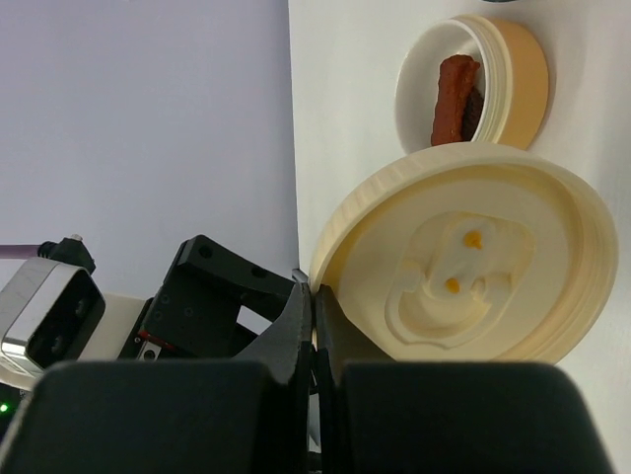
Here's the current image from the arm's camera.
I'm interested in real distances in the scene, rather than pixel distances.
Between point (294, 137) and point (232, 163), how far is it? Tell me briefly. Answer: I get 13.4 centimetres.
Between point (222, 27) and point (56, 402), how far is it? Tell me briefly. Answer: I get 80.2 centimetres.
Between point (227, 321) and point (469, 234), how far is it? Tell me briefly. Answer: I get 14.7 centimetres.
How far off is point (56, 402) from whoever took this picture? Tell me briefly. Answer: I'd say 3.2 centimetres.
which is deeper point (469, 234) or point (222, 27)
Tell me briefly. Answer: The farther one is point (222, 27).
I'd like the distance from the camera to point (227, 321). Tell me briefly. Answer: Roughly 22.6 centimetres from the viewpoint.
